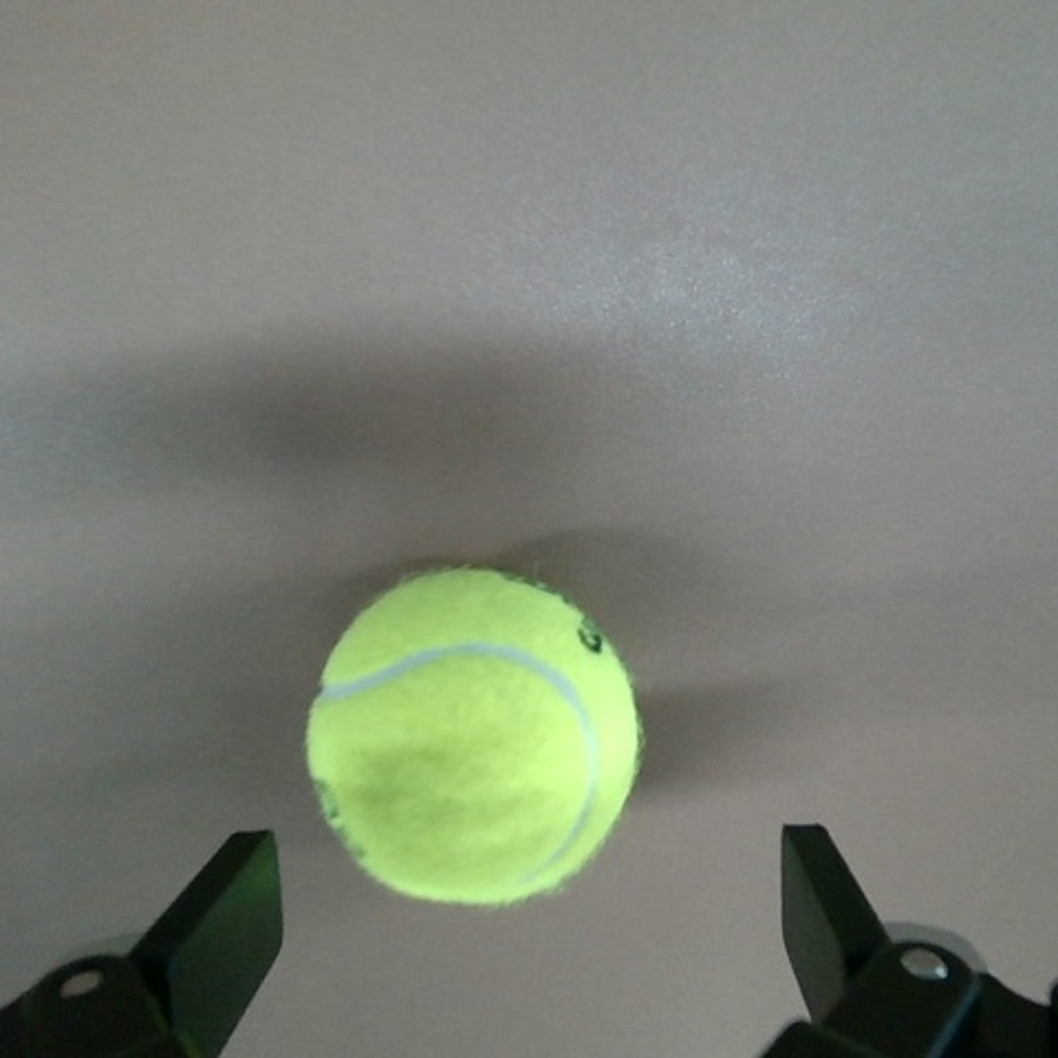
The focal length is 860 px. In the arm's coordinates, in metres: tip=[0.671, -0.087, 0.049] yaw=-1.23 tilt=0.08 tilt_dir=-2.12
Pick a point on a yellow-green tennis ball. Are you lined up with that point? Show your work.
Yellow-green tennis ball: at (479, 732)
Where the gripper would land: (531, 843)
Gap right in the picture: about -0.009 m
Gap up in the picture: about 0.025 m
Picture right, in the arm's axes = (cos(yaw), sin(yaw)) = (cos(-1.23), sin(-1.23)) = (0.334, -0.942)
Picture up, in the arm's axes = (-sin(yaw), cos(yaw)) = (0.942, 0.334)
Move = gap right * picture right + gap up * picture up = -0.009 * (0.334, -0.942) + 0.025 * (0.942, 0.334) = (0.021, 0.017) m
New position = tip + move = (0.671, -0.087) + (0.021, 0.017) = (0.692, -0.070) m
Distance to move = sqrt(0.021^2 + 0.017^2) = 0.027 m
Lined up (within 0.02 m)? 0.027 >= 0.02, so no
